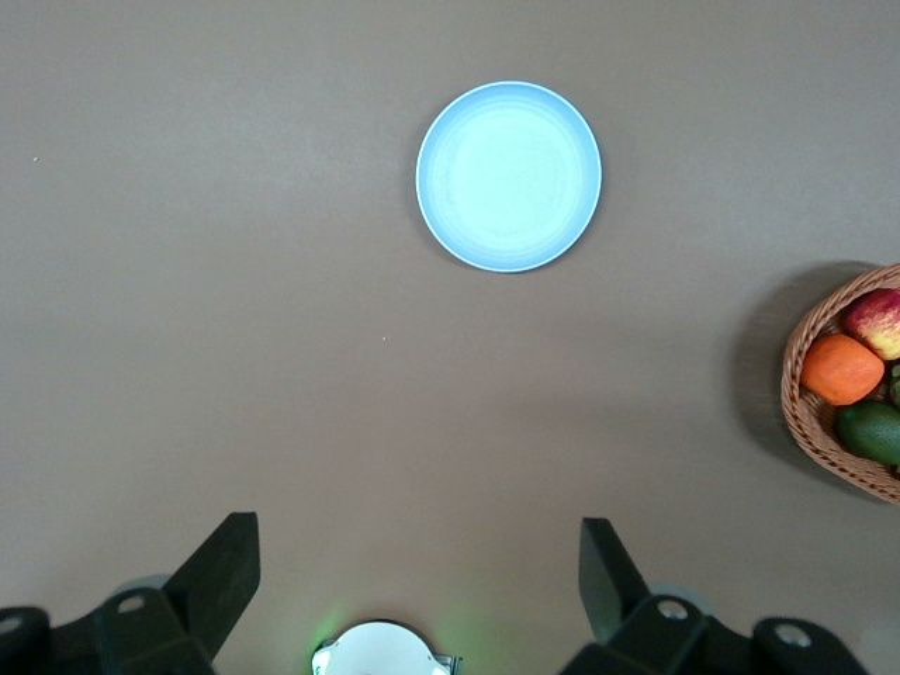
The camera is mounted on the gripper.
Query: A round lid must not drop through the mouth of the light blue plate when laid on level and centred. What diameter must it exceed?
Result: 0.184 m.
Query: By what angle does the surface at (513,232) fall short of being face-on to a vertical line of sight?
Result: 3 degrees.
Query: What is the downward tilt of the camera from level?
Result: 79 degrees.
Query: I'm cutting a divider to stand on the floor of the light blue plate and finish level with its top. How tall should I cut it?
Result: 0.014 m.
